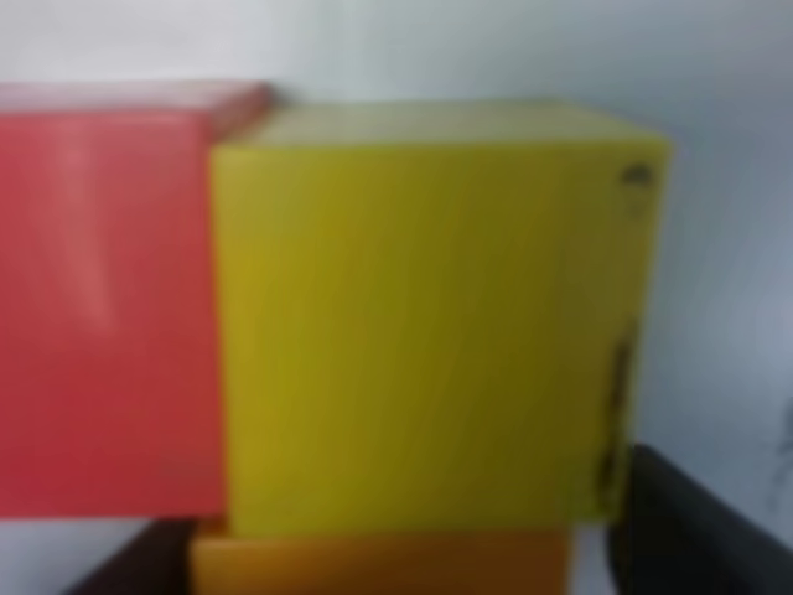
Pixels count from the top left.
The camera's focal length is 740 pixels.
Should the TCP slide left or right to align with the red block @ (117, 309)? I'm going with left.
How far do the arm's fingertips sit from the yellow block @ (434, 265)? The gap is 58 mm.
